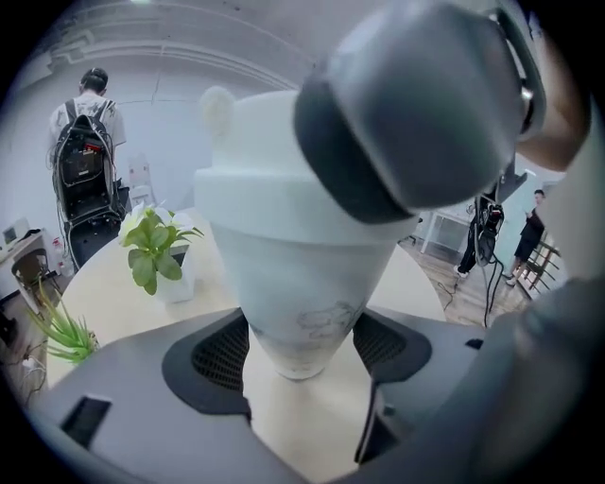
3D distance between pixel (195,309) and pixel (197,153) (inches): 101.1
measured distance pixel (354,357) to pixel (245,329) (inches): 5.4
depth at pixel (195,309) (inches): 6.5
